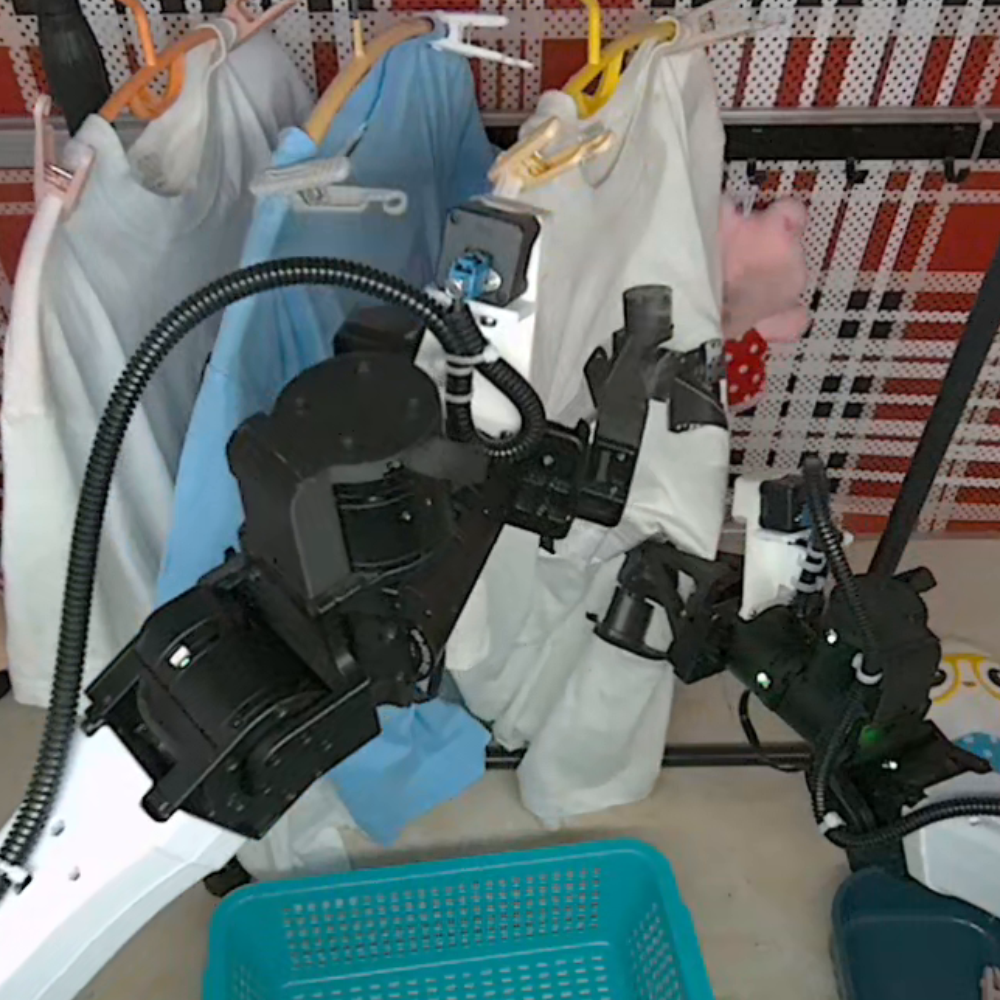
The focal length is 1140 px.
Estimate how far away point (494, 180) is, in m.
0.579
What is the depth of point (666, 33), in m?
0.702
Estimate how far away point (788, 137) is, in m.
0.890
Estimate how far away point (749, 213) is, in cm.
92.1
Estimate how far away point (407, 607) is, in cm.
42.3
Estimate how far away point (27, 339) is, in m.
0.561
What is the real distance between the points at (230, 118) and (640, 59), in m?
0.262
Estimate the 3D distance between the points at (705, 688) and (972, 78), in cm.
56.2
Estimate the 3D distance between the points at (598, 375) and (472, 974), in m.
0.484
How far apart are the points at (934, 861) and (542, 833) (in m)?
0.424
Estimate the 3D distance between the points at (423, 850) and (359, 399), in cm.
66.6
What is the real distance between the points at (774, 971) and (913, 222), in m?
0.658
